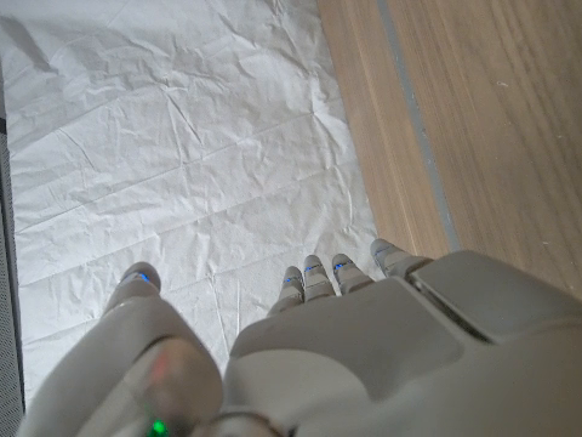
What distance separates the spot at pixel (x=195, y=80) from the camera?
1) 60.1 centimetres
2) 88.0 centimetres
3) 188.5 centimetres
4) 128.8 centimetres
1
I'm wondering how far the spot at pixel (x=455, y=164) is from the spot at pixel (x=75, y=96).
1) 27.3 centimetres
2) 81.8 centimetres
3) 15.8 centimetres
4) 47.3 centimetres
2
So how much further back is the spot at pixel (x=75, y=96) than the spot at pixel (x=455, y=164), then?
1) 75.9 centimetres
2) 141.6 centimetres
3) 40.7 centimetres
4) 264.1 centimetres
3
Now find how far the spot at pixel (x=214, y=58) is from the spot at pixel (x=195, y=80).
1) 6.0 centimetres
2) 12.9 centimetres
1
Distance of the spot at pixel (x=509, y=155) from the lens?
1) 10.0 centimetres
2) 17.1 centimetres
2
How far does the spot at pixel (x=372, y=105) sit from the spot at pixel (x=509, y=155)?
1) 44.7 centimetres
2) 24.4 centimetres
2
